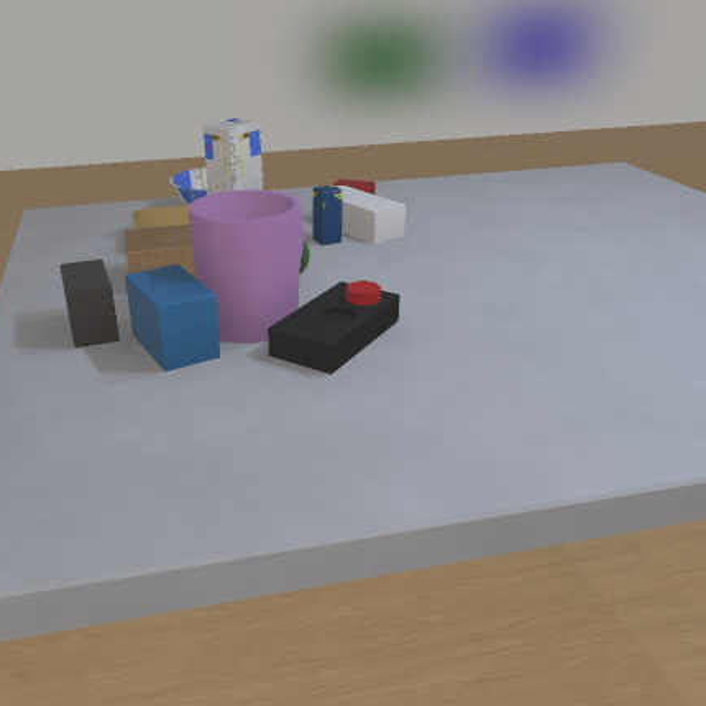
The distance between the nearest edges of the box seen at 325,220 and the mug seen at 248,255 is 109 mm.
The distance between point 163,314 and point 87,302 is 72 mm.
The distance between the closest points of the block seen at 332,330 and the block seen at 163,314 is 34 mm.
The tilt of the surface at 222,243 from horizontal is 88°.
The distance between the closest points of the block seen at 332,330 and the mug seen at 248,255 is 7 mm.
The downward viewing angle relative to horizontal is 27°.
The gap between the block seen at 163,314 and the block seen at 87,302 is 10 mm.
